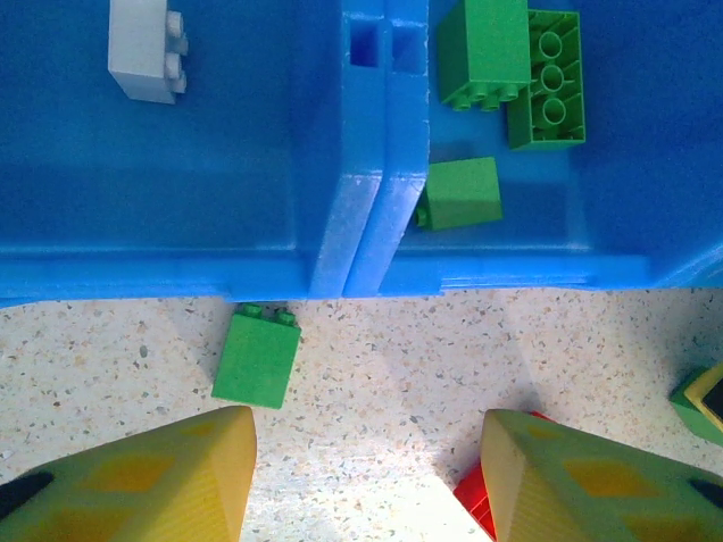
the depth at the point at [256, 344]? 196mm.
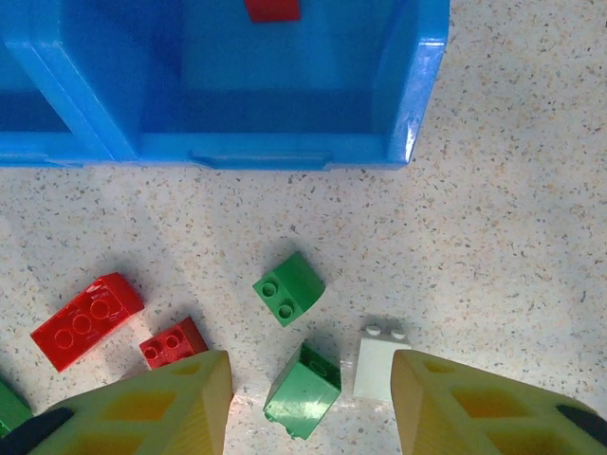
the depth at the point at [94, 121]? 171mm.
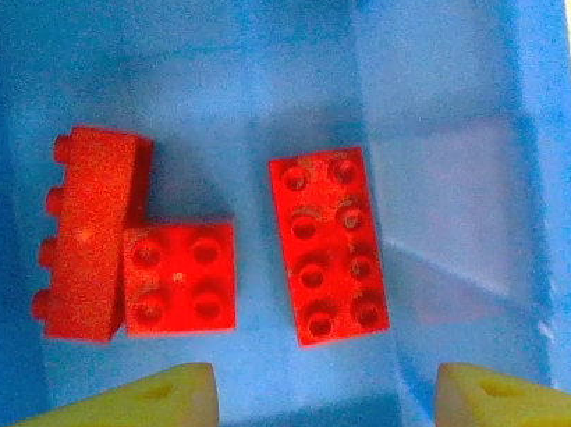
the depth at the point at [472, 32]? 106mm.
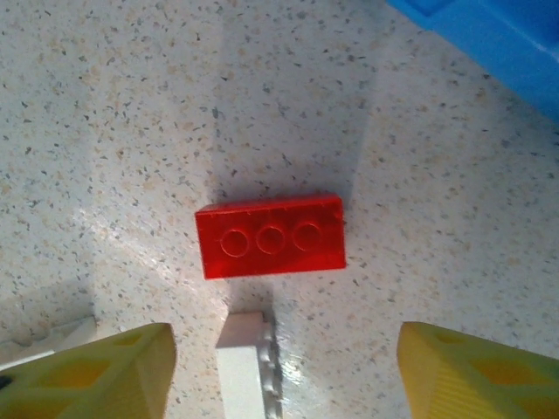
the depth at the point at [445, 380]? 68mm.
